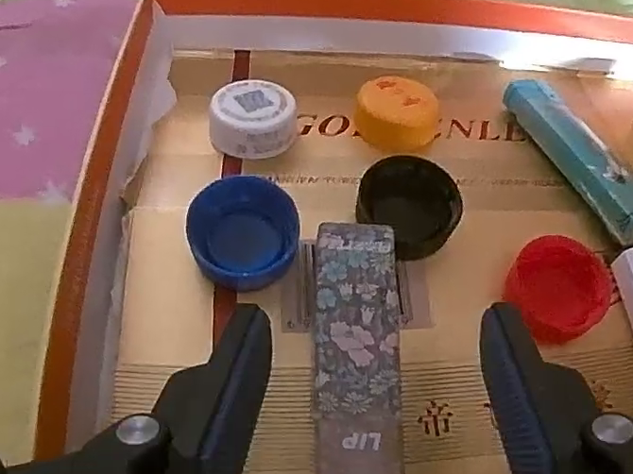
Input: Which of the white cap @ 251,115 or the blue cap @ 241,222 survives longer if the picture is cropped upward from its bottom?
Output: the white cap
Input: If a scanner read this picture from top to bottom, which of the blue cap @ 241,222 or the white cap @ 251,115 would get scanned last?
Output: the blue cap
